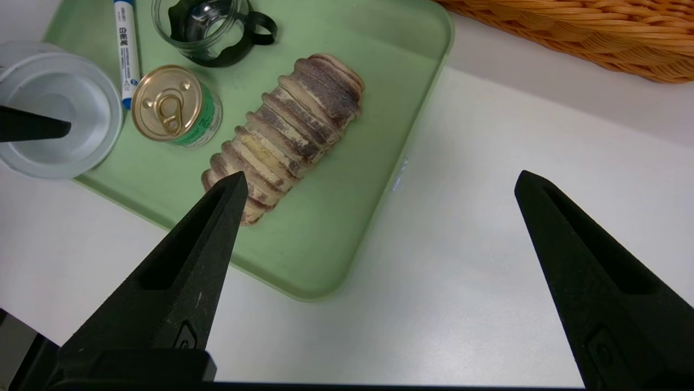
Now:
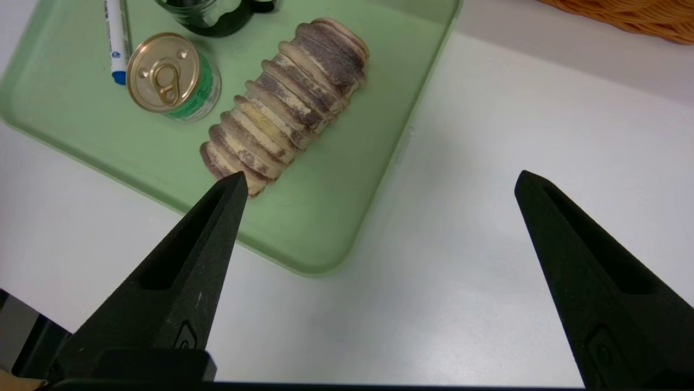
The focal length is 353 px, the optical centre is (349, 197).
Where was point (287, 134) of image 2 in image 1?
[286, 165]
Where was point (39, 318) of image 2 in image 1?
[37, 337]
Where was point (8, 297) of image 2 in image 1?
[7, 316]
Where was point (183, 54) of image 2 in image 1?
[186, 85]
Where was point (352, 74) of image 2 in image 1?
[348, 107]
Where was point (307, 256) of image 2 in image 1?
[304, 281]
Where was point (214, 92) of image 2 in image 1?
[215, 120]
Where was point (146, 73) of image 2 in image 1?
[150, 103]
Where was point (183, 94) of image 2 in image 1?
[186, 124]
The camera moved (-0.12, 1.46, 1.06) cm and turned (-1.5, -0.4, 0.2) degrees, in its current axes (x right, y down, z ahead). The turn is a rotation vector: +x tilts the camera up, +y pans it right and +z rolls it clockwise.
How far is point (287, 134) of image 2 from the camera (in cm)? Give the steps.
Match in image 1: (286, 165)
Lens distortion: small
With the camera's turn undone = (286, 165) rotated by (1.5, 0.4, -0.2) degrees = (288, 156)
Shift in y = 156 - 134 = 22 px
Pixels from centre = 156 - 197 = -41 px
Depth = (focal length · move down - pixels from centre · move ahead) / shift = (353 · 1.46 - (-41) · 1.06) / 22 = (515.38 - (-43.46)) / 22 = 558.84 / 22 = 25.4 cm
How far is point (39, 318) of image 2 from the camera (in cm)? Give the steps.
Match in image 1: (37, 337)
Lens distortion: small
With the camera's turn undone = (37, 337) rotated by (1.5, 0.4, -0.2) degrees = (45, 327)
Shift in y = 327 - 318 = 9 px, too small to triangulate
Depth by eye ≈ 43.5 cm
